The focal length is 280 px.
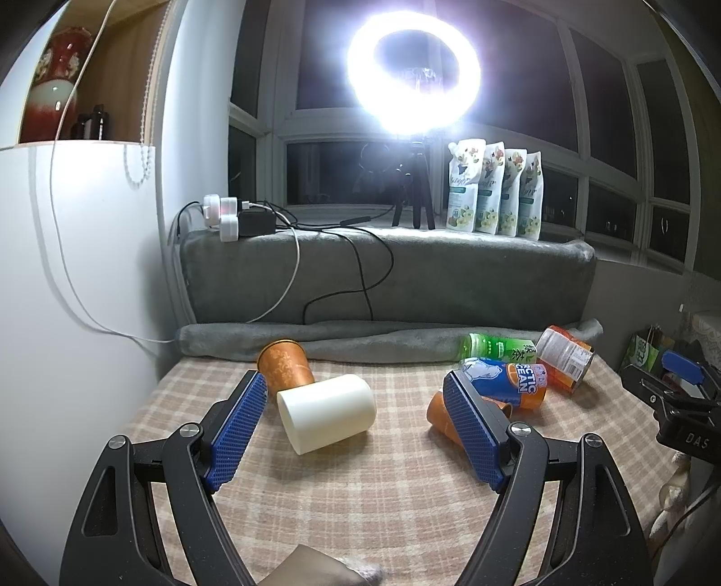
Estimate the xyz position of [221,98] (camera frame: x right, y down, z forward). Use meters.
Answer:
(-0.358, -0.539, 0.532)

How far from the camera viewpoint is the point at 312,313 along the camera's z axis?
1.547 ft

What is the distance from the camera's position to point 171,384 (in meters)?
0.358

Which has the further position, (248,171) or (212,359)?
(248,171)

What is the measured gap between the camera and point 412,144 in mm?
474

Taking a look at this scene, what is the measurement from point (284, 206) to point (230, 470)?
1204 mm

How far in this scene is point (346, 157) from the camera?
110.0 centimetres

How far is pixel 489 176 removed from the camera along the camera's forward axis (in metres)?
0.554

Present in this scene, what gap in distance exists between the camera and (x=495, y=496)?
0.204 metres

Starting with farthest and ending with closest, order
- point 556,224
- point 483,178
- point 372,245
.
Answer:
point 556,224 > point 483,178 > point 372,245

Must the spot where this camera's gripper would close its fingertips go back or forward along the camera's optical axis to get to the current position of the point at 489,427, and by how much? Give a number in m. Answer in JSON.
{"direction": "back", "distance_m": 0.056}

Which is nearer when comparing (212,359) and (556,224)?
(212,359)

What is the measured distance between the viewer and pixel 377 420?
1.078ft

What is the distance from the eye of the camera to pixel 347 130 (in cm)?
100.8

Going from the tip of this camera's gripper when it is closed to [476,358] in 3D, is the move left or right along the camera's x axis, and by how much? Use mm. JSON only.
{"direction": "right", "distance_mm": 160}

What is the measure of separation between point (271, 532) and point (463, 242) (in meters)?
0.471

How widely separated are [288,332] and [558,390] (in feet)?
1.507

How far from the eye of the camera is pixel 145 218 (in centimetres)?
37.2

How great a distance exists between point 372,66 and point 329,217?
2.607 ft

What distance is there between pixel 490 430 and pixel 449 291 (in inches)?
15.77

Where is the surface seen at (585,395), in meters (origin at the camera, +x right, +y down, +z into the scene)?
(0.376, 0.155, 0.319)

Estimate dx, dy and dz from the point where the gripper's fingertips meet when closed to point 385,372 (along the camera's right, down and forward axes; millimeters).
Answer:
(46, 77, 292)

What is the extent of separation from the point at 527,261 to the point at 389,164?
0.875 meters

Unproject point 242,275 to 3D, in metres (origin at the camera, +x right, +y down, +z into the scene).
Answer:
(-0.194, -0.043, 0.448)

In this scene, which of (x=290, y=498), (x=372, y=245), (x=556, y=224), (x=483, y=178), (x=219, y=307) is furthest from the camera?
(x=556, y=224)

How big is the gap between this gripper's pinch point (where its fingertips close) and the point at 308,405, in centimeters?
15.5

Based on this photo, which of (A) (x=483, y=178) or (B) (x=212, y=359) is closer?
(B) (x=212, y=359)
